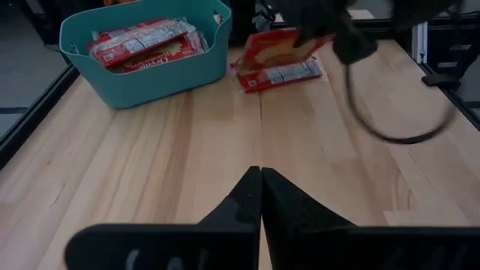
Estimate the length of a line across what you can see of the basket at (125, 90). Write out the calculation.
True size ≈ 24.2 cm
Edge pixels: (74, 65), (228, 36)
Apparent size = √((228 − 74)² + (65 − 36)²) = 157 px
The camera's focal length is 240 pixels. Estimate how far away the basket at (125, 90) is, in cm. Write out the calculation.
Distance from the camera = focal length × true size / apparent size = 240 × 24.2 / 157 = 37.0 cm
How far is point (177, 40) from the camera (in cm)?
44.7
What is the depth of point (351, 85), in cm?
45.3
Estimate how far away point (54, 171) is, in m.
0.343
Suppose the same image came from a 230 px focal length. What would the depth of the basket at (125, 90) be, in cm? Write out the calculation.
Distance from the camera = focal length × true size / apparent size = 230 × 24.2 / 157 = 35.5 cm
